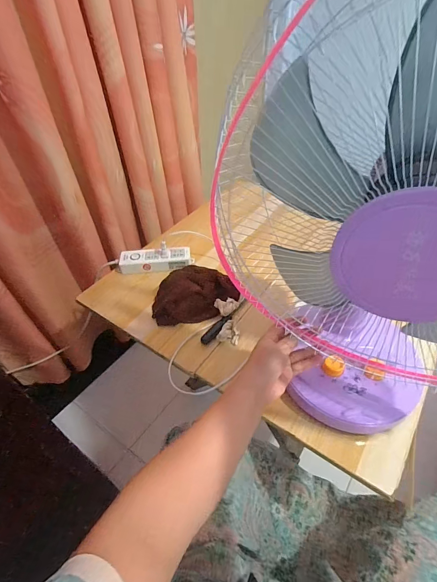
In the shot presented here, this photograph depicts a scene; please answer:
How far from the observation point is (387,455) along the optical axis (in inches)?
17.92

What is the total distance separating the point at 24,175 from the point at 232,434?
82.1 cm

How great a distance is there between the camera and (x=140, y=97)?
2.826 feet

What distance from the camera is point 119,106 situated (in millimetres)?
842

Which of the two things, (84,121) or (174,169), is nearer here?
(84,121)

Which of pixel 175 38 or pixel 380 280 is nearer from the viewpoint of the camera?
pixel 380 280

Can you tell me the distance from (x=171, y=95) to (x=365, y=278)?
0.889 metres

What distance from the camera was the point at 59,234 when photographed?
35.39 inches

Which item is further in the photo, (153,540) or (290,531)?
(290,531)

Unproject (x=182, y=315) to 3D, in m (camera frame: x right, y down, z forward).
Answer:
(-0.077, 0.054, 0.653)

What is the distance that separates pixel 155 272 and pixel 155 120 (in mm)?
476

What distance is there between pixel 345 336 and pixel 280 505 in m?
0.378

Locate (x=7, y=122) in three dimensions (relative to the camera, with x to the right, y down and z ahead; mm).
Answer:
(-493, -391, 737)

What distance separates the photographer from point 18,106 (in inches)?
25.69

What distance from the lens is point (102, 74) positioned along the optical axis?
792 mm

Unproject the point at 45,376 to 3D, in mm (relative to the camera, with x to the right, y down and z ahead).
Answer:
(-585, 293, 1019)

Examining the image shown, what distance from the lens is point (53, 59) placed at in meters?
0.689

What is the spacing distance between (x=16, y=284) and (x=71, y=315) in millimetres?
210

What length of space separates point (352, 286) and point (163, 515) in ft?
0.938

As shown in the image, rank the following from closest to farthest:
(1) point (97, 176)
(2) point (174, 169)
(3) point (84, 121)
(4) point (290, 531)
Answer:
(4) point (290, 531) → (3) point (84, 121) → (1) point (97, 176) → (2) point (174, 169)

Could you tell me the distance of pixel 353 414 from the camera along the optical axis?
1.523 ft

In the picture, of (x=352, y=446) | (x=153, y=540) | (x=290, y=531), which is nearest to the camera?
(x=153, y=540)

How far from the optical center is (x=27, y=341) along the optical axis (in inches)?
35.96
